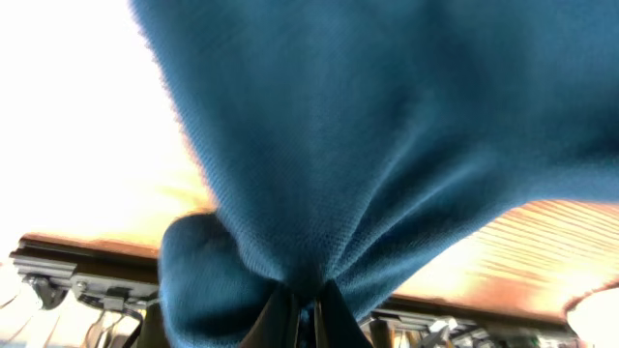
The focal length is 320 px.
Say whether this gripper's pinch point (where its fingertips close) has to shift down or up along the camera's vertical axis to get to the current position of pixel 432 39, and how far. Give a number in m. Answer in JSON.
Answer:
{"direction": "up", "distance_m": 0.103}

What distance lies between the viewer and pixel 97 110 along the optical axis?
0.180 m

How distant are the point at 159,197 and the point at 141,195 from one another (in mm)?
13

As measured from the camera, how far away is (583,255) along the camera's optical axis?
0.334 metres

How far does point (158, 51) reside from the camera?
5.92 inches

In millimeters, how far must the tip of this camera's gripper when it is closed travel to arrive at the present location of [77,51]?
160

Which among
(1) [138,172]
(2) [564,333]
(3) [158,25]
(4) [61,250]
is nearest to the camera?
(3) [158,25]

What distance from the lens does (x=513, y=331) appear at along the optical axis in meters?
0.453

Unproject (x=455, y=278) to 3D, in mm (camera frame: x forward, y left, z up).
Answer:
(365, -169, -122)

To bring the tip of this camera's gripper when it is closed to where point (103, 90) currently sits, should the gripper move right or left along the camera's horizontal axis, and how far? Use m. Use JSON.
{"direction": "left", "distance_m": 0.112}

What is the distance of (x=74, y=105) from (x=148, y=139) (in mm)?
41

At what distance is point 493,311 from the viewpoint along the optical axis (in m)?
0.455

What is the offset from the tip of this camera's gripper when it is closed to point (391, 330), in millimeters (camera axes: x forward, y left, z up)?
(311, -106, -168)

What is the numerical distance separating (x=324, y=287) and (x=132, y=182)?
199mm

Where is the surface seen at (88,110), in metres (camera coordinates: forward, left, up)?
(0.180, 0.129, 0.037)

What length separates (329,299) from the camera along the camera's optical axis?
73 mm

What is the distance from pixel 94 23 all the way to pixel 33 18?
0.026m

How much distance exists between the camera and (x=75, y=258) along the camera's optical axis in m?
0.282

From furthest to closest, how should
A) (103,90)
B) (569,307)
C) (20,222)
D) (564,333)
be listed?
(564,333), (569,307), (20,222), (103,90)

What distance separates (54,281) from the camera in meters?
0.285

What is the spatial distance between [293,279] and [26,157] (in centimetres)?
22.0

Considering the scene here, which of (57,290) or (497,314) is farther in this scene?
(497,314)

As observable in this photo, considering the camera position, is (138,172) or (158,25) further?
(138,172)

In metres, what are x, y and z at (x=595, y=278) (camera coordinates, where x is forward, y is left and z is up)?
(0.378, -0.347, -0.127)

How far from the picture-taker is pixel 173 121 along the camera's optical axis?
0.188 metres

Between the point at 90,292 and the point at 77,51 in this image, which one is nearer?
the point at 77,51

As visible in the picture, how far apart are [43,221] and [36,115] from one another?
124 millimetres
